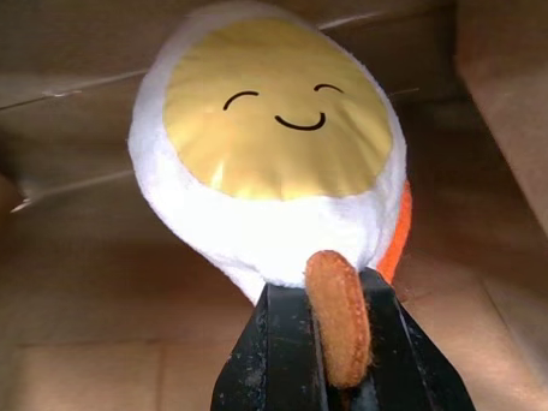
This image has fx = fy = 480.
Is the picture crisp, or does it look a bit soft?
The picture looks a bit soft and grainy, especially in the background.

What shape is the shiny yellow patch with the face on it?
The shiny yellow patch is roughly round.

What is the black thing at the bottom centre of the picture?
The robot's gripper

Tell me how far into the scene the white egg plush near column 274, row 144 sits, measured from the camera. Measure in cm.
9.6

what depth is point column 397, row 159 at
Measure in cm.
10.9

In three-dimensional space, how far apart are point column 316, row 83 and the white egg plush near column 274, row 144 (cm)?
2.3

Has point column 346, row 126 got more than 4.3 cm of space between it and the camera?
yes

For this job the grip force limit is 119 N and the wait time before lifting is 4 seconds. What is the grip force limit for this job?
The grip force limit is 119 N.

